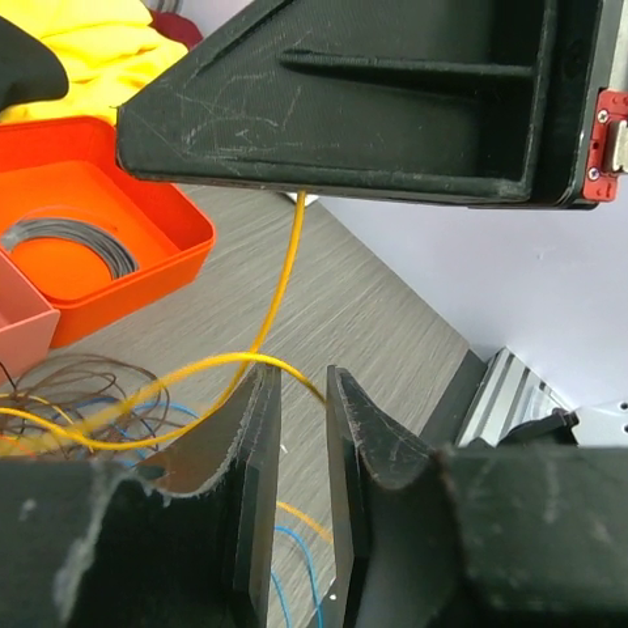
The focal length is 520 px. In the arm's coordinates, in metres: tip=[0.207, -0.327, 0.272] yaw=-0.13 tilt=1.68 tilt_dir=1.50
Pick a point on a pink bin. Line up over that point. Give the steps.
Pink bin: pixel (15, 334)
Where the gripper would land: (302, 379)
Gap right in the picture ~ -0.108 m
Gap up in the picture ~ 0.132 m
Picture right, in the arm's axes = (cos(yaw), sin(yaw)) = (cos(-0.13), sin(-0.13)) = (0.992, -0.130)
Picture up, in the arm's axes = (-sin(yaw), cos(yaw)) = (0.130, 0.992)
Move = gap right * picture right + gap up * picture up = -0.108 * (0.992, -0.130) + 0.132 * (0.130, 0.992) = (-0.090, 0.145) m
Target = tip + move = (0.207, -0.327) + (-0.090, 0.145) = (0.117, -0.182) m
Distance to move = sqrt((-0.090)**2 + 0.145**2) = 0.171 m
Lined up already (within 0.02 m)? 0.171 >= 0.02, so no
